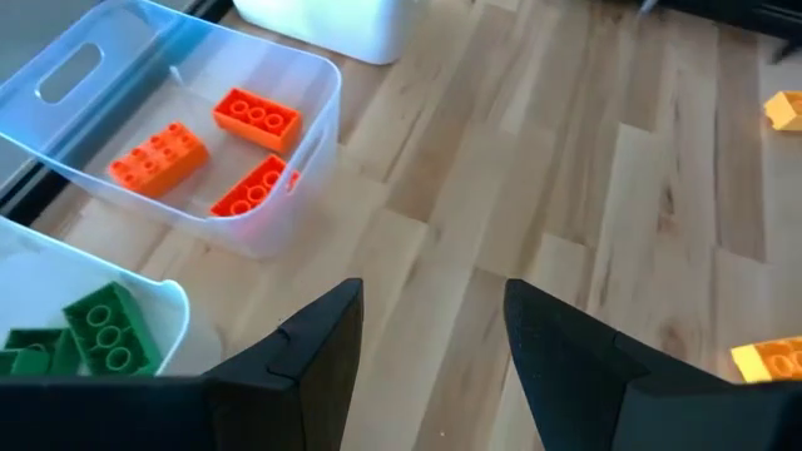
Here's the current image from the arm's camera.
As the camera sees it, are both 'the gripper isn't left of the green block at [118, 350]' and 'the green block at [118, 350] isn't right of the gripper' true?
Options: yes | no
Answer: yes
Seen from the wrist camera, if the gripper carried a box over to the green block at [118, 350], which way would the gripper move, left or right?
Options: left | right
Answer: left
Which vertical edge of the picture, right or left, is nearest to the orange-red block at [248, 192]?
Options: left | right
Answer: left
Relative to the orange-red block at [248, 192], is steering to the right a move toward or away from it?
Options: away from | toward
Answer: away from
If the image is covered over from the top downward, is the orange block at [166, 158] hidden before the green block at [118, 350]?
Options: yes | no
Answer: yes
